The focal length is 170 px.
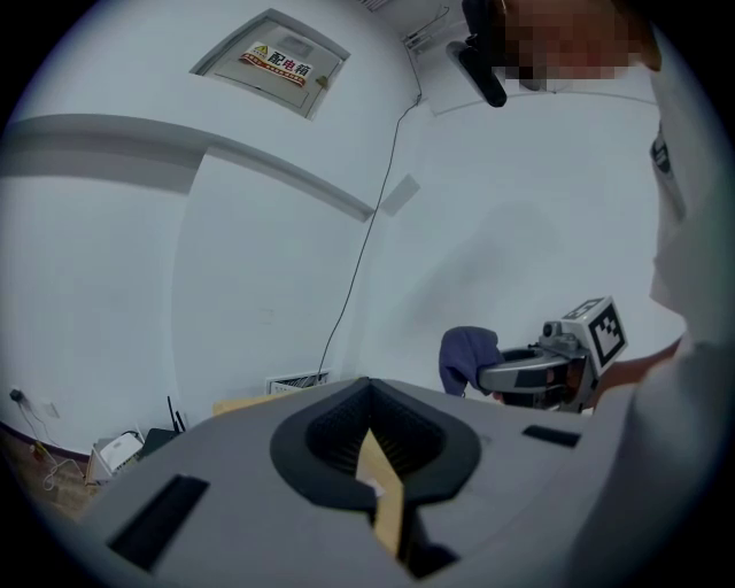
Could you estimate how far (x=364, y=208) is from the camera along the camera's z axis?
724 mm

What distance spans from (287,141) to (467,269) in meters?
0.738

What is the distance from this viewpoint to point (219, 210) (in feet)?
1.297

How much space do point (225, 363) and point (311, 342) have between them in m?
0.350

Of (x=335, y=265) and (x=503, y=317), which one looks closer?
(x=503, y=317)

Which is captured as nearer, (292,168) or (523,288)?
(523,288)

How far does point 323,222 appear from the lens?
2.100 ft

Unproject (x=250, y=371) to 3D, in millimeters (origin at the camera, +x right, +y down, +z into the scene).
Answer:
(-443, 297, 558)

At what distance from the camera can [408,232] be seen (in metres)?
0.730

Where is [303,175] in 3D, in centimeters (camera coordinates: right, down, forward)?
(-21.9, -41.3, 51.3)

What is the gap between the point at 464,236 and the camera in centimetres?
56.6

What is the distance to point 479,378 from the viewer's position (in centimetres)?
15.4

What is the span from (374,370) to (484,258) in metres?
0.642

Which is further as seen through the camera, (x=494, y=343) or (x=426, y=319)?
(x=426, y=319)

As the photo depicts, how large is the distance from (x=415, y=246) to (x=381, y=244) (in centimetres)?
18.0

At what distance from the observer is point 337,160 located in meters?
0.550

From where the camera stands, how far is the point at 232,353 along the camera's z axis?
1.650 ft

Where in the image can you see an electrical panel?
(277, 62)
